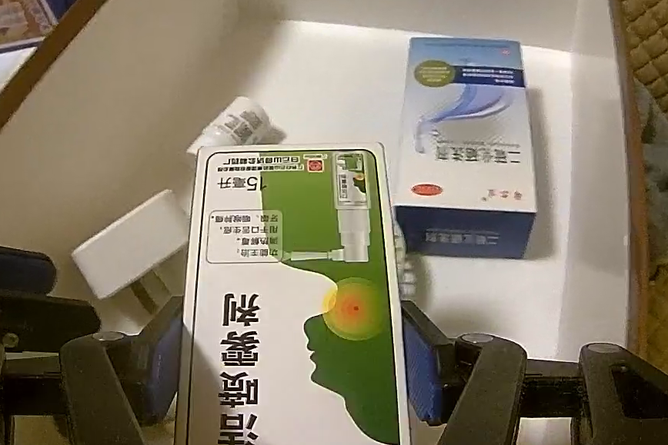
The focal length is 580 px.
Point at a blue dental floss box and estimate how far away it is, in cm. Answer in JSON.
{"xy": [466, 181], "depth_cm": 24.9}
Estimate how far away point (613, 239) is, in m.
0.162
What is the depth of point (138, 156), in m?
0.321
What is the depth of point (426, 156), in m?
0.262
